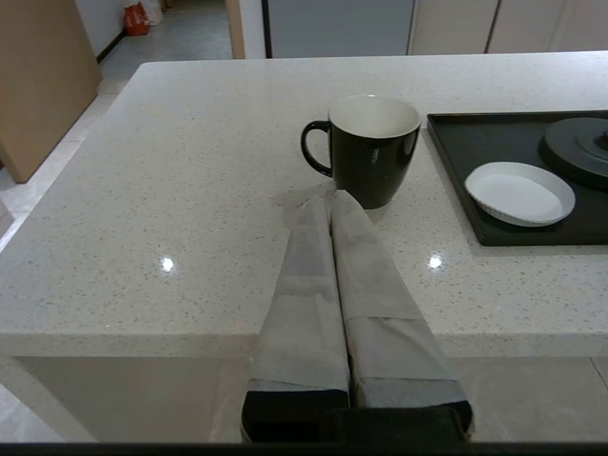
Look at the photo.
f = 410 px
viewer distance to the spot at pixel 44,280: 38.5 centimeters
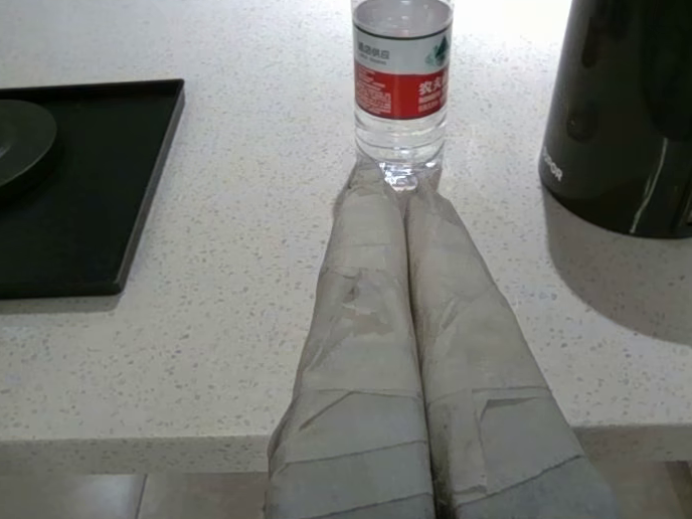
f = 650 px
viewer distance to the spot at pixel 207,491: 121.9 centimeters
